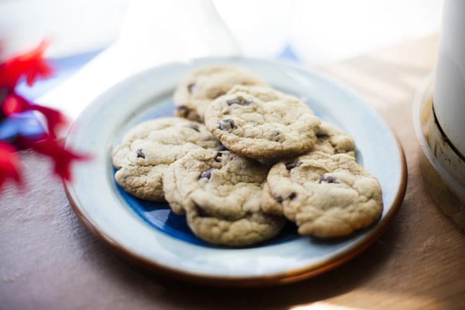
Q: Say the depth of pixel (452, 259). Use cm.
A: 43.6
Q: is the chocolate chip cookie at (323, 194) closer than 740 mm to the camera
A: yes
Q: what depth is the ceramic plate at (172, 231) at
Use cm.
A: 44.0
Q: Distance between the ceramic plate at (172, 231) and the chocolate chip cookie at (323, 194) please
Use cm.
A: 10.2
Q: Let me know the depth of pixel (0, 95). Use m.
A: 0.429
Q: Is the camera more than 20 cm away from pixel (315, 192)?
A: yes
